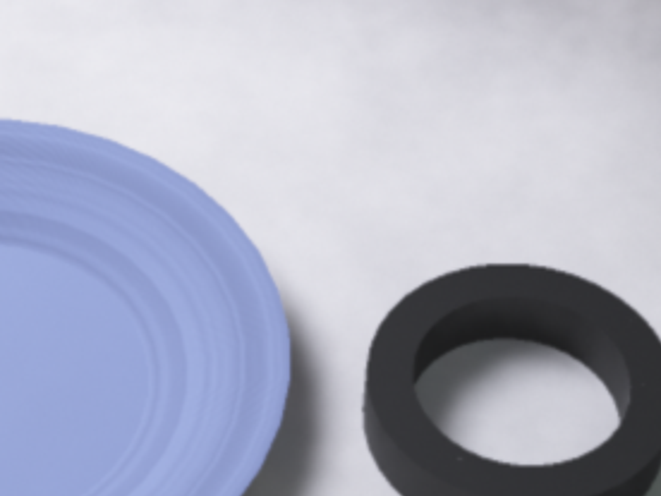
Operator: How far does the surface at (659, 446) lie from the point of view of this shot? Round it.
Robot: Roughly 73 cm.
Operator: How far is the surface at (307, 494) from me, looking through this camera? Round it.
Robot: That's 74 cm.
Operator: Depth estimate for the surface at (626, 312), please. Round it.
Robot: The depth is 77 cm.
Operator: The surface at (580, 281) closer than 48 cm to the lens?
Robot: no
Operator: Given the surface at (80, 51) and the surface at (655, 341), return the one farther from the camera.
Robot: That's the surface at (80, 51).
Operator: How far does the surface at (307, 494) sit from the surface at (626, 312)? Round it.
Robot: Best guess: 13 cm.
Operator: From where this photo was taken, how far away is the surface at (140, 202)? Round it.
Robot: About 81 cm from the camera.
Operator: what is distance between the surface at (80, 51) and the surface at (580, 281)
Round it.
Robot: Just about 24 cm.
